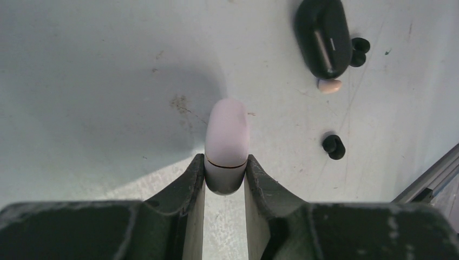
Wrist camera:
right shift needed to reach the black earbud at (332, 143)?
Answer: yes
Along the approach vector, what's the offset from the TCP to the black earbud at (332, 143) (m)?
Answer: Looks like 0.053 m.
